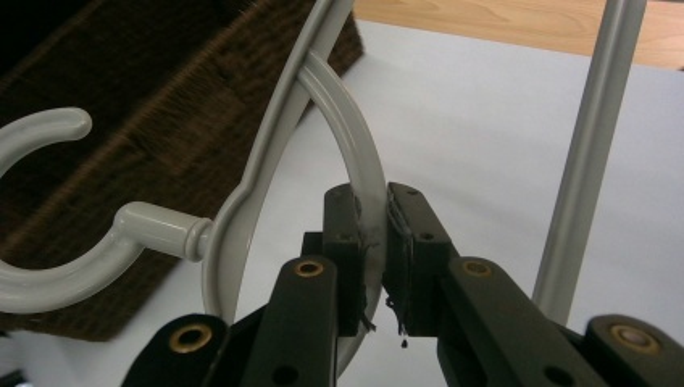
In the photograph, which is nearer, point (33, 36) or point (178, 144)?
point (178, 144)

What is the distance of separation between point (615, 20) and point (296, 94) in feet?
0.29

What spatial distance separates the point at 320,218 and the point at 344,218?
21.1 centimetres

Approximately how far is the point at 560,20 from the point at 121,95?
513 millimetres

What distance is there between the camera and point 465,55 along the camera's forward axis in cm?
33.0

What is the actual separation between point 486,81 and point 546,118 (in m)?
0.06

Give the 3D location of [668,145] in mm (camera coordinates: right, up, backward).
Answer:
(218, 31, -232)

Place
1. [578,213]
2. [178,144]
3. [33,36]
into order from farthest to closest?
[33,36] > [178,144] > [578,213]

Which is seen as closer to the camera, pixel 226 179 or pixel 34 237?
pixel 34 237

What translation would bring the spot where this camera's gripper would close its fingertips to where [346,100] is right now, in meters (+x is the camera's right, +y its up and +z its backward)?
(-0.008, 0.030, 0.023)

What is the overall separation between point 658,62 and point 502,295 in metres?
0.32

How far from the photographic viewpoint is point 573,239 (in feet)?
0.29

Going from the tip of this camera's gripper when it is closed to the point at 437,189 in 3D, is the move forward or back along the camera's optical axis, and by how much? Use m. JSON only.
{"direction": "forward", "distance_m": 0.160}

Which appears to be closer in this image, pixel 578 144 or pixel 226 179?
pixel 578 144

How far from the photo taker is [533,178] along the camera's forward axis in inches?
9.92

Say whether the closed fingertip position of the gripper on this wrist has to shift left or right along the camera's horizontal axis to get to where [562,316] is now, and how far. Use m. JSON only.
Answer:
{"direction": "right", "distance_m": 0.048}

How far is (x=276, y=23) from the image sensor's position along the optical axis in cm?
28.6

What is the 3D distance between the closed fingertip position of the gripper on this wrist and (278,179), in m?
0.23

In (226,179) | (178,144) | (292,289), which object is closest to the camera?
(292,289)

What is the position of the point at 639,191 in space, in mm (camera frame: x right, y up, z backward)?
(192, 1, -224)

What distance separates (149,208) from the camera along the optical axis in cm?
8.3

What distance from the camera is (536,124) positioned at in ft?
0.89

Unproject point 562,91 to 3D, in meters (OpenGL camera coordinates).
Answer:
(0.176, 0.082, -0.278)

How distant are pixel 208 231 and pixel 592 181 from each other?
97mm

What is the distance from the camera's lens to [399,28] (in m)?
0.38

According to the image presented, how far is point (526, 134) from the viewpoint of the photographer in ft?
0.89

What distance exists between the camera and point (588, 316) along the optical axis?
0.20 m
